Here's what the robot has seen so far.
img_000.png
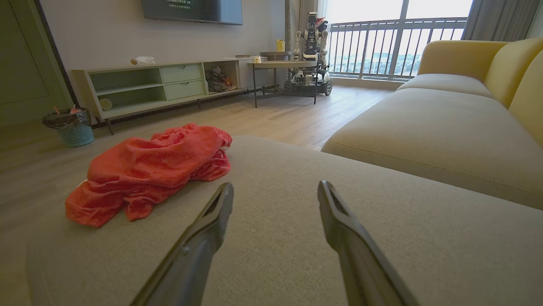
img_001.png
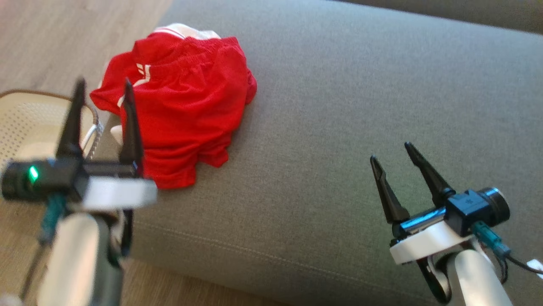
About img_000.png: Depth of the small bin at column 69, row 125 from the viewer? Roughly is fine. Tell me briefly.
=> 142 cm or so.
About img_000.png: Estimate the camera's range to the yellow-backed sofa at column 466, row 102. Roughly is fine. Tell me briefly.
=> I'd say 94 cm.
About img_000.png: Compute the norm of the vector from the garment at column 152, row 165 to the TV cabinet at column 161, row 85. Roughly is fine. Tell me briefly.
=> About 198 cm.
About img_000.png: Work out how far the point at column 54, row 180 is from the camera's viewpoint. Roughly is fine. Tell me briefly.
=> Looks like 110 cm.
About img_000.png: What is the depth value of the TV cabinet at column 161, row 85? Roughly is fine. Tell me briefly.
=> About 197 cm from the camera.
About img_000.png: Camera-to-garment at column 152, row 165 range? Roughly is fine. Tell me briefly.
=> Around 31 cm.
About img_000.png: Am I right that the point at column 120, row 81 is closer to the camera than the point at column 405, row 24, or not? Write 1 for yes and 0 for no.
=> 1
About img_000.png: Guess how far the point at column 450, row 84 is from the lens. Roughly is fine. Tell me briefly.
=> Its depth is about 138 cm.
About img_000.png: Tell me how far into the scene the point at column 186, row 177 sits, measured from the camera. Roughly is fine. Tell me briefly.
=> About 33 cm from the camera.
